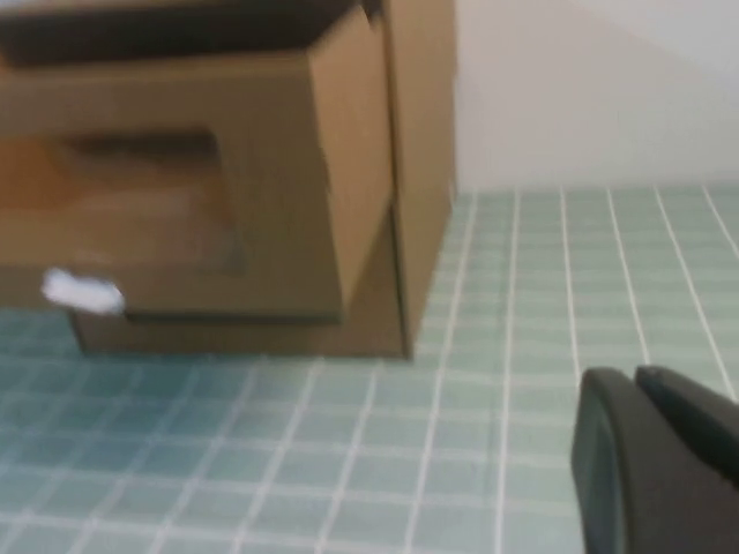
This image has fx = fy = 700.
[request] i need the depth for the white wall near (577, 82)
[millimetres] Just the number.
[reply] 737
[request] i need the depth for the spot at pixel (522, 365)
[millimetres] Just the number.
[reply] 517
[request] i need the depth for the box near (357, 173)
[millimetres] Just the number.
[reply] 363
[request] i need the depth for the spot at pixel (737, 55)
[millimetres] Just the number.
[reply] 692
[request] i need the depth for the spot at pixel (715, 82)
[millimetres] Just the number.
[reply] 710
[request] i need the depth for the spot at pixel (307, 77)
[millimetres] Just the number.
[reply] 279
